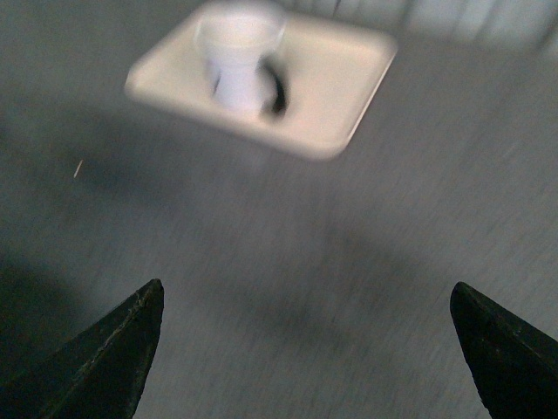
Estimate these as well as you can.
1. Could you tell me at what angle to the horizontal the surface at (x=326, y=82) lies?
0°
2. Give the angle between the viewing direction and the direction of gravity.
35°
